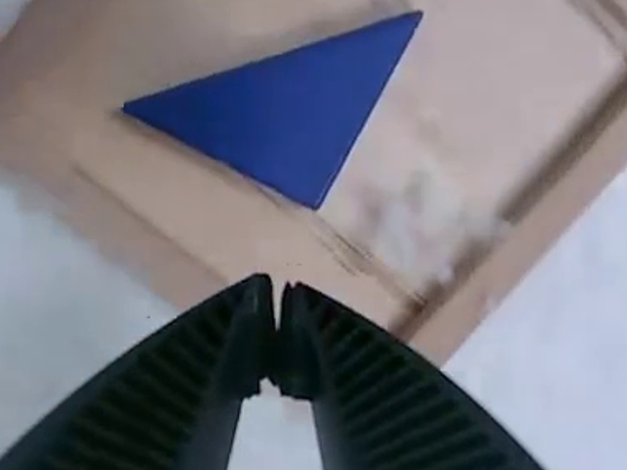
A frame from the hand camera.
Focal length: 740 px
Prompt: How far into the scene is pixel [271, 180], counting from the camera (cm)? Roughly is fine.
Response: 16 cm

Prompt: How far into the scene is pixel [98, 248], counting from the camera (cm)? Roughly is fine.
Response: 17 cm

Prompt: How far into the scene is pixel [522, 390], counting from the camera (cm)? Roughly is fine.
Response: 18 cm

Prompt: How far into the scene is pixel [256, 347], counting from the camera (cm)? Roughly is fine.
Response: 12 cm

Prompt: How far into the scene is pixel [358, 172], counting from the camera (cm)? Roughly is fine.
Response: 16 cm

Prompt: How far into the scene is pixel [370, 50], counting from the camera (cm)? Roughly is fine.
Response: 16 cm

